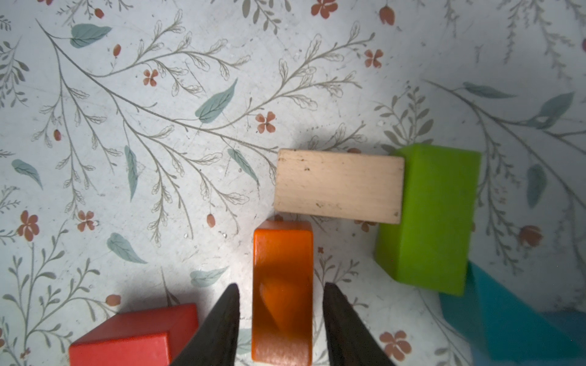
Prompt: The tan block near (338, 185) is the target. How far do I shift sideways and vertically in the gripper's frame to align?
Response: right: 2.5cm; up: 4.2cm

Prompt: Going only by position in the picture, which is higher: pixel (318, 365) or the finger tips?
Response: the finger tips

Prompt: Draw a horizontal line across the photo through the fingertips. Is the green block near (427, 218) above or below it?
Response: above

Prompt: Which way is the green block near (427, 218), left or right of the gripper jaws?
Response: right

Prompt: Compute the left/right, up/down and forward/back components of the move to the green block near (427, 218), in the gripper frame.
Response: right: 6.4cm; up: 3.2cm; forward: 1.3cm

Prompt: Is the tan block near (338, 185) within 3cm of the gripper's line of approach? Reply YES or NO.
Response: NO

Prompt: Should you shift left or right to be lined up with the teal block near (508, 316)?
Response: right

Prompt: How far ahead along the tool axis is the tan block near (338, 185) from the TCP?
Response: 2.4cm

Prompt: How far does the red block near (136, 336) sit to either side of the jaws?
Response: left: 7.6cm

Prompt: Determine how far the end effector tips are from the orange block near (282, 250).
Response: 1.9cm

